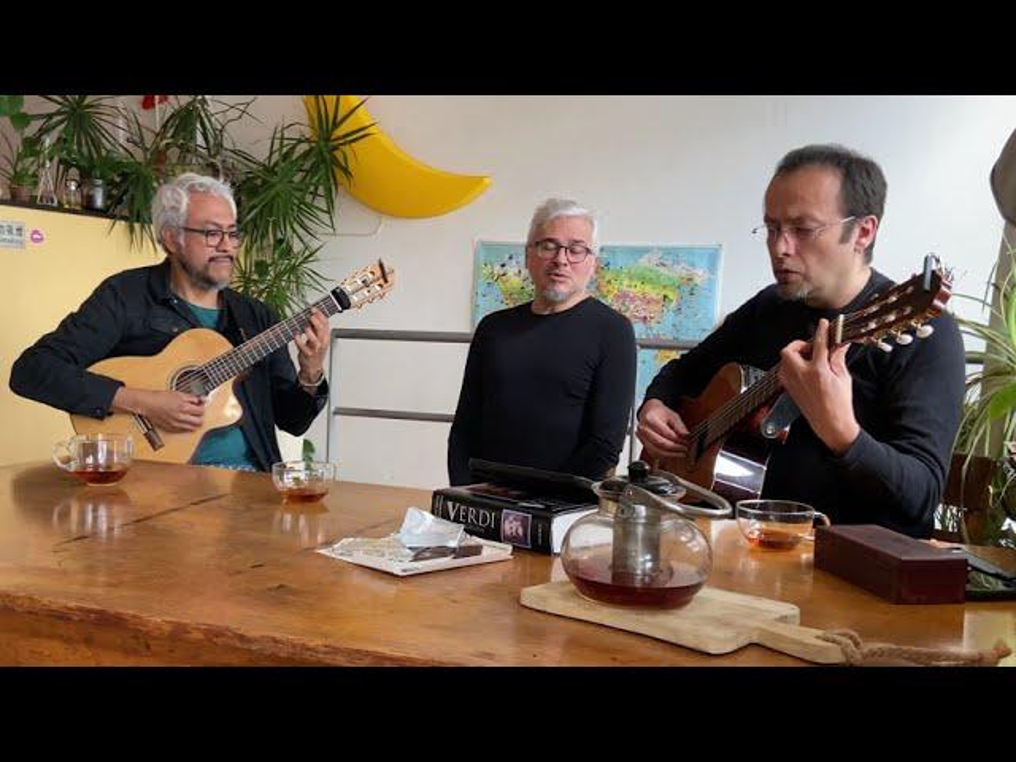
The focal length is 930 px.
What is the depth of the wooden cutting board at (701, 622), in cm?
109.2
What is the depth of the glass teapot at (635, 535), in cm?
114.6
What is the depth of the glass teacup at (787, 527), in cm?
155.9
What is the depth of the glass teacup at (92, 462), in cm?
195.3
